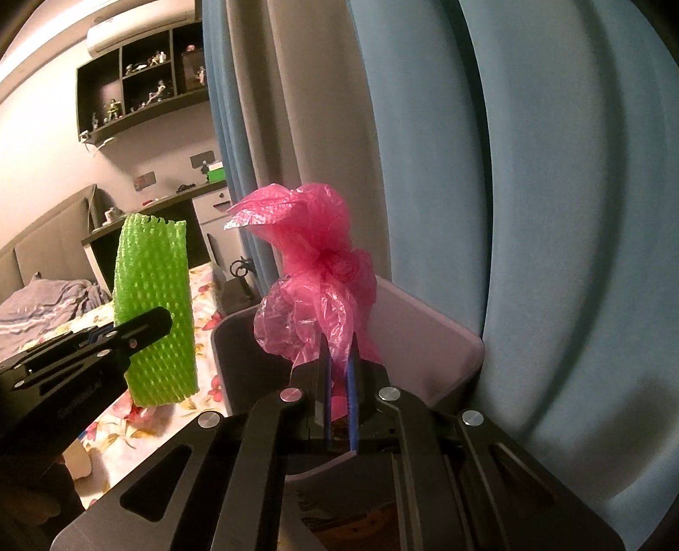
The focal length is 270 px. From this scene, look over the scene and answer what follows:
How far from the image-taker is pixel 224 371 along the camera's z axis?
230mm

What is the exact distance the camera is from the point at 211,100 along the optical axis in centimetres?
98.8

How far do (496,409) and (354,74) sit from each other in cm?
38.4

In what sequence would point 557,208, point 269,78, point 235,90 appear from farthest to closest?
1. point 235,90
2. point 269,78
3. point 557,208

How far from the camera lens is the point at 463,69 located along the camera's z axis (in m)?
0.14

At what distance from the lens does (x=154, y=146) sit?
1.39 meters

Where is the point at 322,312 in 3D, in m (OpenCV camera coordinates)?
(-0.008, 0.017, 0.121)

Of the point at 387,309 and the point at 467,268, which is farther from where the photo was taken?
the point at 387,309

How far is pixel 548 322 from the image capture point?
0.14 metres

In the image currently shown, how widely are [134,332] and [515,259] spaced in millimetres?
226

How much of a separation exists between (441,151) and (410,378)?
285 millimetres

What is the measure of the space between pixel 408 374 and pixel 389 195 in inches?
9.22

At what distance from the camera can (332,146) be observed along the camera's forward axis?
30.8 centimetres

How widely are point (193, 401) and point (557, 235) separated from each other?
349 millimetres

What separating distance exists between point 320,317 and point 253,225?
0.05 metres

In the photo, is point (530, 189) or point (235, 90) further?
point (235, 90)

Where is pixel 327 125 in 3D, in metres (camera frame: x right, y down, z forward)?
(-0.014, -0.186, 0.295)

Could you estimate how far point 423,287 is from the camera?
292 mm

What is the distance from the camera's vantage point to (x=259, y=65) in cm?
31.7

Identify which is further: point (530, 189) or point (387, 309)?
point (387, 309)

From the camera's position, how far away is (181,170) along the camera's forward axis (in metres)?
1.56

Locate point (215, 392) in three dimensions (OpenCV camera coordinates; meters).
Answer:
(-0.134, 0.127, 0.248)

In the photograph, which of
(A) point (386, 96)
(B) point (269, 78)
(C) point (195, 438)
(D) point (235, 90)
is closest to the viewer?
(C) point (195, 438)
